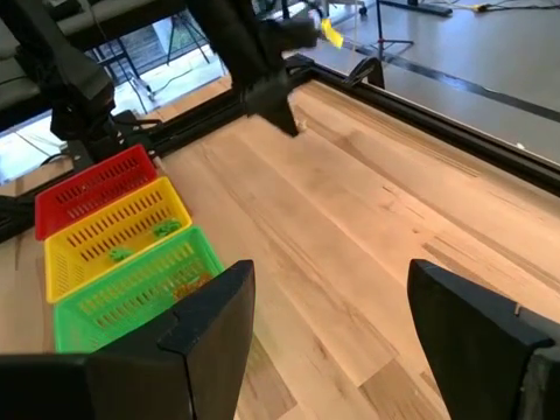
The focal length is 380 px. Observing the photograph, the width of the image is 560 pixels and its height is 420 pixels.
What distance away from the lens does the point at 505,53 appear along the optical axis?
7.297 feet

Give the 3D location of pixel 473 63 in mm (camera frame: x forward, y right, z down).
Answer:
(2238, 1188, -901)

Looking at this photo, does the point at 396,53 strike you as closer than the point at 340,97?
No

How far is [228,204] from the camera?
0.491 m

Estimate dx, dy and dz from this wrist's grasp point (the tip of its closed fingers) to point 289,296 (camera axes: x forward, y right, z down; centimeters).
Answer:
(25.7, -0.7, 6.6)

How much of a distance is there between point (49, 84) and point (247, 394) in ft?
1.496

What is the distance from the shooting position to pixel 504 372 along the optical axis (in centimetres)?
6.2

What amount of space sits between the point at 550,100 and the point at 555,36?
748 millimetres

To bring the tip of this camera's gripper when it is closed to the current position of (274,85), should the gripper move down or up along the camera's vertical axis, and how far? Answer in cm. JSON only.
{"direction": "up", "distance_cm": 14.7}

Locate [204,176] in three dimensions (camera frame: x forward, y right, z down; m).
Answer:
(0.551, -0.107, -0.048)

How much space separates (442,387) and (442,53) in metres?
2.783

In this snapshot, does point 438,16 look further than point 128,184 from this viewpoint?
Yes

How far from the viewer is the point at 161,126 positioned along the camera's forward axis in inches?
25.72

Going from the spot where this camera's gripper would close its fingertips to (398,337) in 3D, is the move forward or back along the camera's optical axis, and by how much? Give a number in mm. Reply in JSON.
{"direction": "forward", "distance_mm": 200}

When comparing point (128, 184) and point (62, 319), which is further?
point (128, 184)

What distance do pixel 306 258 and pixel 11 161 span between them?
300.1cm

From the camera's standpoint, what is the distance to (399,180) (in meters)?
0.437

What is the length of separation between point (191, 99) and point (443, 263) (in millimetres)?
588

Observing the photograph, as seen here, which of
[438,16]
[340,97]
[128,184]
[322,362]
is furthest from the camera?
[438,16]

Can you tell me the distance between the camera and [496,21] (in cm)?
254.0

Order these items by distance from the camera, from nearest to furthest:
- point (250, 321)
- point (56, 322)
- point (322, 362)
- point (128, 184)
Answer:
1. point (250, 321)
2. point (322, 362)
3. point (56, 322)
4. point (128, 184)

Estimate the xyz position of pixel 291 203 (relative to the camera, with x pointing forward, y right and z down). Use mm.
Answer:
(460, 14, -8)

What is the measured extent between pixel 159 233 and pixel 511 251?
388mm

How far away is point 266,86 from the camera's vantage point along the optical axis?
1.287 feet

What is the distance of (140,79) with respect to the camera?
10.421 ft

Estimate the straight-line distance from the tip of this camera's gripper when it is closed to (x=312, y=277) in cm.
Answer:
27.1

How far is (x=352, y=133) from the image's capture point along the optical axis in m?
0.529
